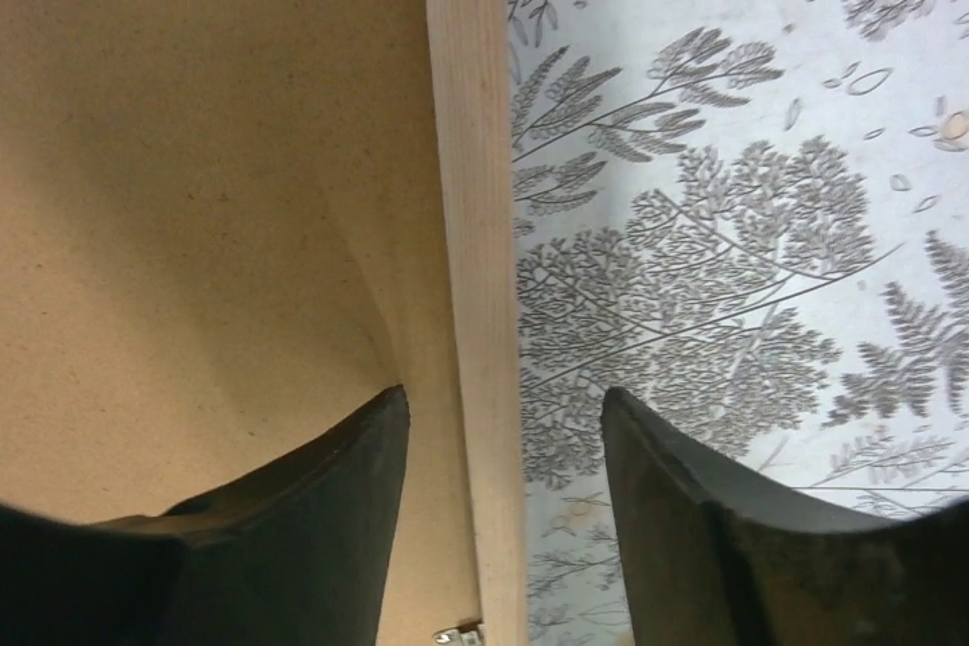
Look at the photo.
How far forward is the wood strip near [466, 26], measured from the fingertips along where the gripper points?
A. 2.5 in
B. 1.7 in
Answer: B
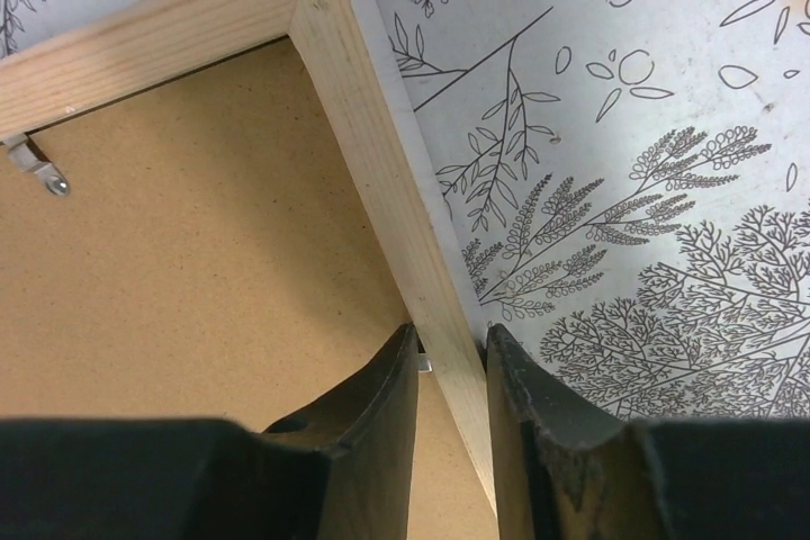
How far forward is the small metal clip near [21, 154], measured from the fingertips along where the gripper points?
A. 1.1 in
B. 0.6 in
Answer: A
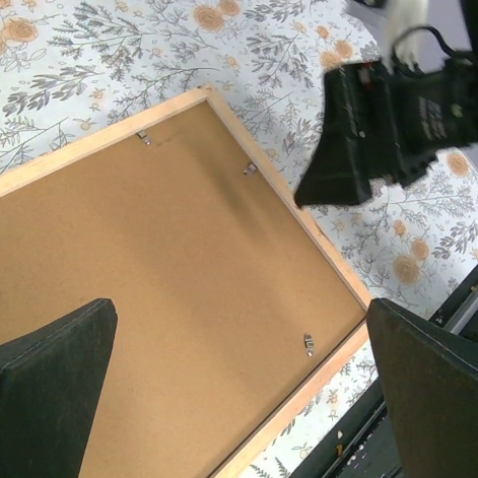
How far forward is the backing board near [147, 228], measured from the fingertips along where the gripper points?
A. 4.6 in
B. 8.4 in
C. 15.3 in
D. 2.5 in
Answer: B
